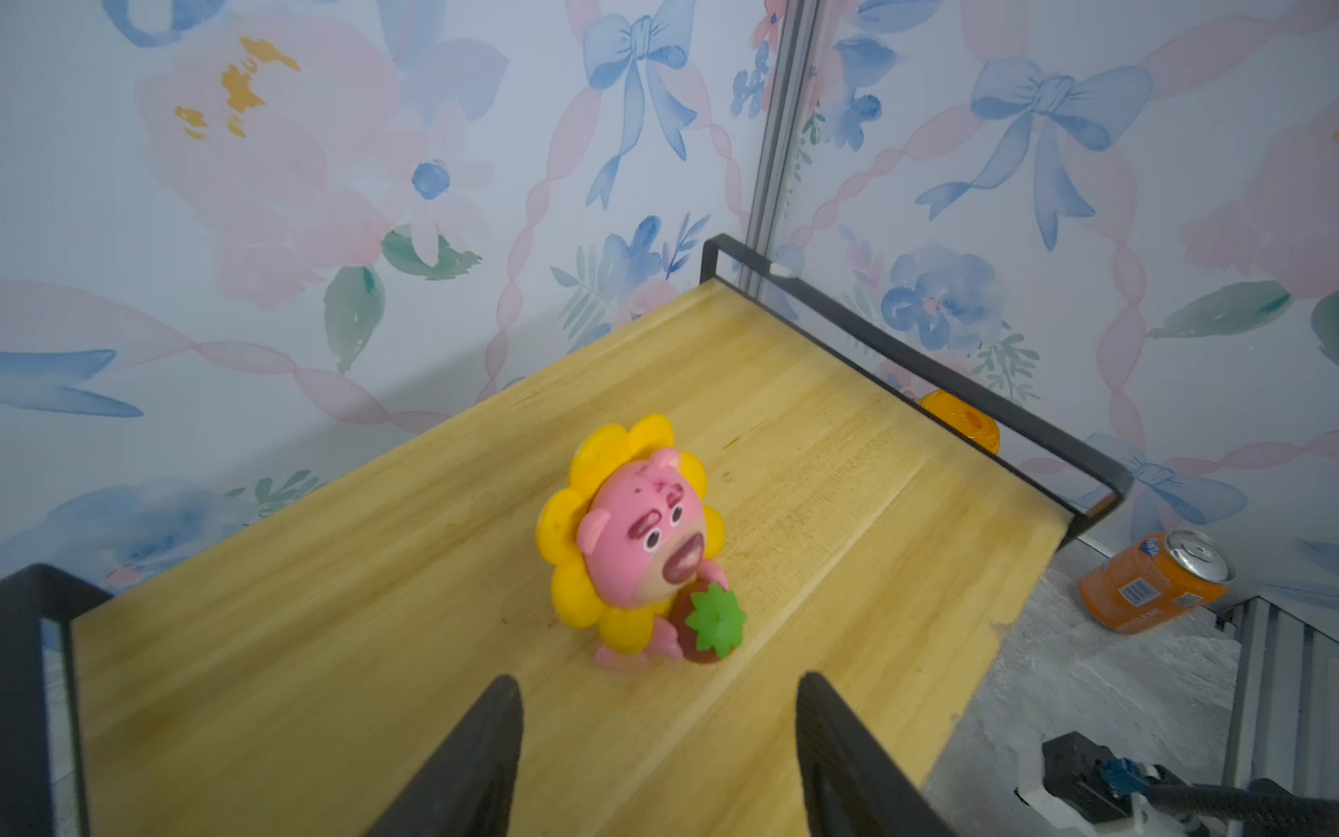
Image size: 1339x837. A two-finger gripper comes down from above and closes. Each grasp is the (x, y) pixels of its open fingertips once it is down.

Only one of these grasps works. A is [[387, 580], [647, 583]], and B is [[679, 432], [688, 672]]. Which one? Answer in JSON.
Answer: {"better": "B", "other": "finger_hits_object"}

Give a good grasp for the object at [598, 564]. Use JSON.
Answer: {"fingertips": [[515, 539], [758, 550]]}

